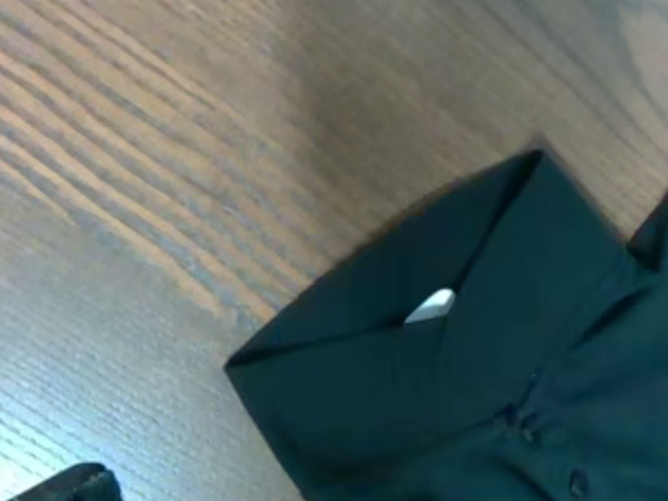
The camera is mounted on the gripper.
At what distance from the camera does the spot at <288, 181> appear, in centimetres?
34.2

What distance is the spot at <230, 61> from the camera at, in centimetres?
34.3

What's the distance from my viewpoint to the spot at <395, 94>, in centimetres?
35.5

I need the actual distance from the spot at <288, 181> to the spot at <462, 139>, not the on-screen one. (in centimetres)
8.9

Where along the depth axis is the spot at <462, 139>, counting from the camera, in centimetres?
35.8

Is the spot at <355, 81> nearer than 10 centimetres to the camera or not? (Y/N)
N

